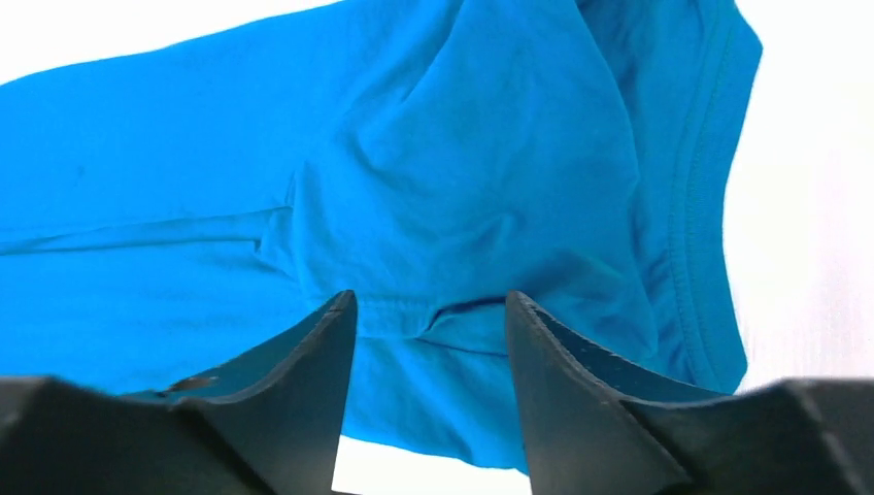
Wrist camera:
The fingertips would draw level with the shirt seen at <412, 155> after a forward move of 3.8 in.
